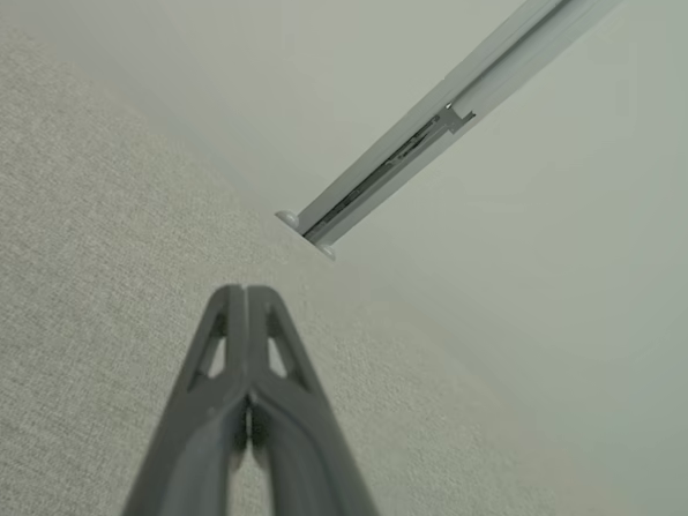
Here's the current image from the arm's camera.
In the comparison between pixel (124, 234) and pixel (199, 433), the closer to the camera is pixel (199, 433).
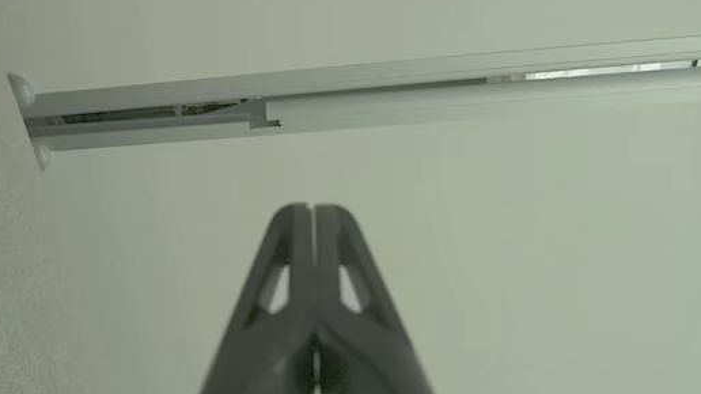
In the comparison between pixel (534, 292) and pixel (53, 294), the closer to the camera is pixel (53, 294).
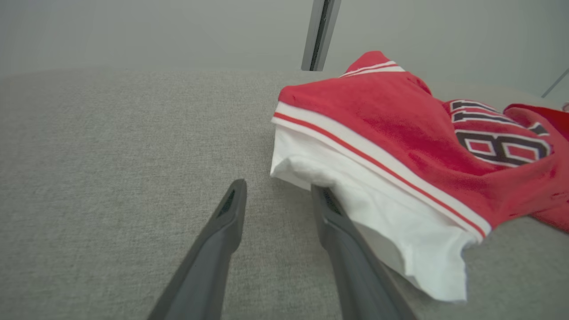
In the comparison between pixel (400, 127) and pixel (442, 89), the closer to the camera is pixel (400, 127).
